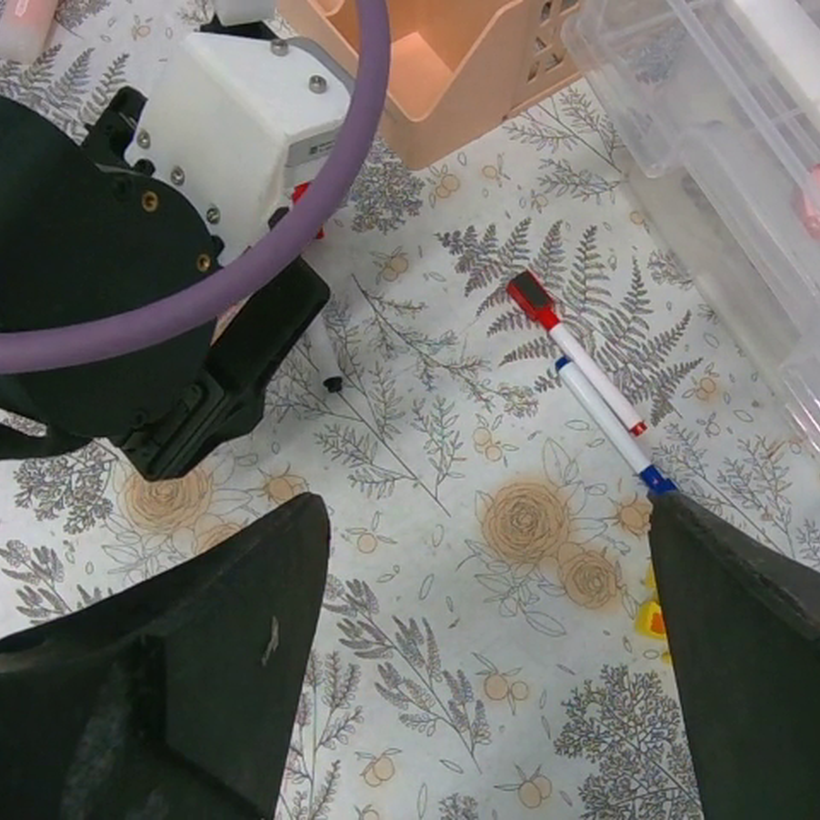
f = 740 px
fingertips to the cloth at (487, 682) along approach axis = 4.2cm
